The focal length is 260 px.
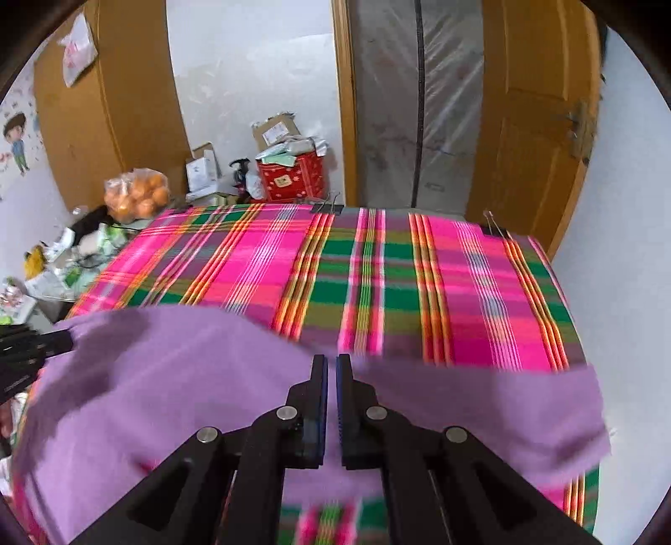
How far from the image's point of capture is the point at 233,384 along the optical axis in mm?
189

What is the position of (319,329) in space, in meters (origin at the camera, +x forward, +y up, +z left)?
(0.237, -0.032, 0.012)

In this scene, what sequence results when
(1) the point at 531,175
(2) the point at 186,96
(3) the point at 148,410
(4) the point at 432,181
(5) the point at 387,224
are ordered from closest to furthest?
(3) the point at 148,410 < (5) the point at 387,224 < (1) the point at 531,175 < (2) the point at 186,96 < (4) the point at 432,181

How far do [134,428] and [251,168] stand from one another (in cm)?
148.9

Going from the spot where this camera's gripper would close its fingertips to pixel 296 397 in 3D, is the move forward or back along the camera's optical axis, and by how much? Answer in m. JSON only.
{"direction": "back", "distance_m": 0.043}

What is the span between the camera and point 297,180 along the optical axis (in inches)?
44.03

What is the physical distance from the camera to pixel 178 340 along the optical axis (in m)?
0.222

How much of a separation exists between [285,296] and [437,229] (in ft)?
0.758

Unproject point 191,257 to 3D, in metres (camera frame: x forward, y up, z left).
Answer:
(0.336, 0.055, 0.208)

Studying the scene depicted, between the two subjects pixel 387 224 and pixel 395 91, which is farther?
pixel 395 91

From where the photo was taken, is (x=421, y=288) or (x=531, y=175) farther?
(x=531, y=175)

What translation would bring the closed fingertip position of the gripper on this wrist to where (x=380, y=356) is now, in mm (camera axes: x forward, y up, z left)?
(84, -16, -39)

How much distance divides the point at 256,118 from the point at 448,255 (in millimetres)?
1340

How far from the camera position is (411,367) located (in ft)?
0.667

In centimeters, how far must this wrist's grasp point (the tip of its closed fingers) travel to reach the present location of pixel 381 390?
8.2

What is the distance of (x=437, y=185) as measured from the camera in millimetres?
1543

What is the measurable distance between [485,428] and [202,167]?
62.88 inches

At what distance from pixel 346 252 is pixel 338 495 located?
0.844ft

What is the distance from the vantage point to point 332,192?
4.625ft

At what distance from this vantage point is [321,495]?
0.443ft

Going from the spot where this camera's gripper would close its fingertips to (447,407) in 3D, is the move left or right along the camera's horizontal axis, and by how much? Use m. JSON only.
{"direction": "right", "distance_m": 0.088}

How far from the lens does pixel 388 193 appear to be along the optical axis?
1.647 m

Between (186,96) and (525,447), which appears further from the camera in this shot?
(186,96)

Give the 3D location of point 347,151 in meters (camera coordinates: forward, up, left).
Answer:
(1.218, 0.758, -0.078)

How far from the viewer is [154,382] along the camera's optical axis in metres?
0.188

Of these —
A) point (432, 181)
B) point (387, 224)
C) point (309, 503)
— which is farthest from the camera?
point (432, 181)

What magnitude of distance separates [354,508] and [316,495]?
0.027 meters
